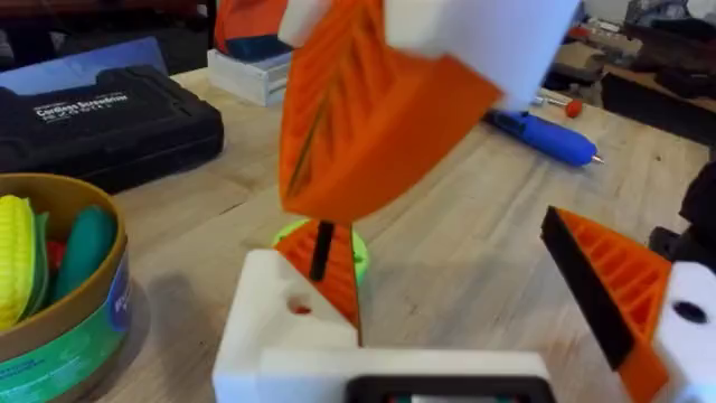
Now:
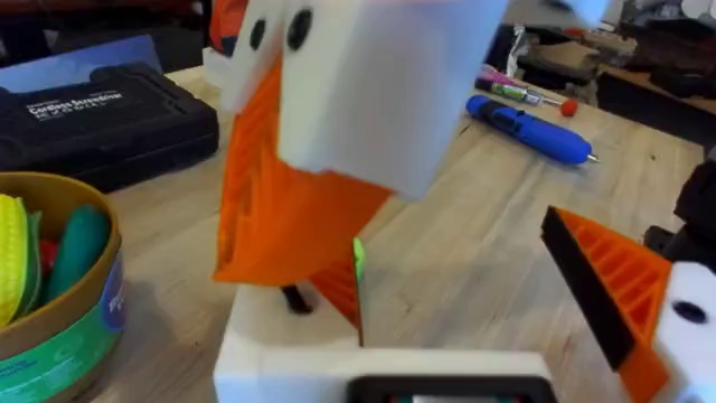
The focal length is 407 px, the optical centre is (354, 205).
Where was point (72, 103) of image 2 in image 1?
[78, 105]
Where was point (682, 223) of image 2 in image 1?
[688, 224]
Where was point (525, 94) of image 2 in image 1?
hidden
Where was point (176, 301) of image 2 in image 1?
[180, 302]
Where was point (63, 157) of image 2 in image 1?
[69, 158]
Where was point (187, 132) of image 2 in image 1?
[192, 134]
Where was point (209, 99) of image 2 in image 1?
[214, 100]
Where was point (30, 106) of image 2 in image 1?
[37, 108]
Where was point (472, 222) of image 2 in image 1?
[476, 223]
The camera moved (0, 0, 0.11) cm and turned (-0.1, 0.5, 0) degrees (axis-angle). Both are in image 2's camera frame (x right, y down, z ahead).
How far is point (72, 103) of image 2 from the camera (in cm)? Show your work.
Same point in image 1: (78, 105)
Lens distortion: small
Without the rotation = (78, 105) rotated by (0.1, -0.5, 0) degrees = (73, 104)
Shift in x = 73 - 72 = 1 px, too small to triangulate
Estimated depth ~ 41.4 cm
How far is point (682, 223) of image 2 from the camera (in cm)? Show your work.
Same point in image 1: (688, 224)
Lens distortion: small
Without the rotation = (688, 224) rotated by (0.1, -0.5, 0) degrees = (682, 223)
Shift in x = 682 - 682 = 0 px, too small to triangulate
Estimated depth ~ 53.9 cm
